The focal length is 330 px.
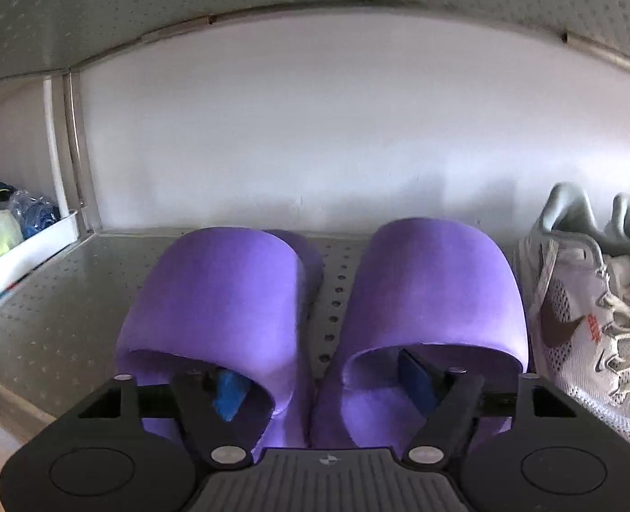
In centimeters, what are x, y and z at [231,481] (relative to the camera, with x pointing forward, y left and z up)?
(4.6, 1.5, -3.8)

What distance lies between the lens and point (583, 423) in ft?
0.163

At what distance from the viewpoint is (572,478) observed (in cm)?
3.6

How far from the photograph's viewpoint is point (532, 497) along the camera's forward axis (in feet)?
0.115

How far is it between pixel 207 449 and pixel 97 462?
0.076 ft

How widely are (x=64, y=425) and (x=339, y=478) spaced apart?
6.2 cm

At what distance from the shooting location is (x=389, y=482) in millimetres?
46

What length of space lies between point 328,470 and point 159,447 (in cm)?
3.3

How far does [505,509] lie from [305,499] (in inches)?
1.29

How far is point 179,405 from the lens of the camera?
0.235ft

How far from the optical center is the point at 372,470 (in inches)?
1.95

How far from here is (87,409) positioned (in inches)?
2.50

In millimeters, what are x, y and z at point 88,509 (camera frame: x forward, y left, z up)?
(32, 37, -40)

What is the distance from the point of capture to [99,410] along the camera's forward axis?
0.219ft

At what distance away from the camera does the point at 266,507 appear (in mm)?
41

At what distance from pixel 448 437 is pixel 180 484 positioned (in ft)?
0.172

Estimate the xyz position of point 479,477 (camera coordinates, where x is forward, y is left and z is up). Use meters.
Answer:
(0.044, -0.028, -0.038)
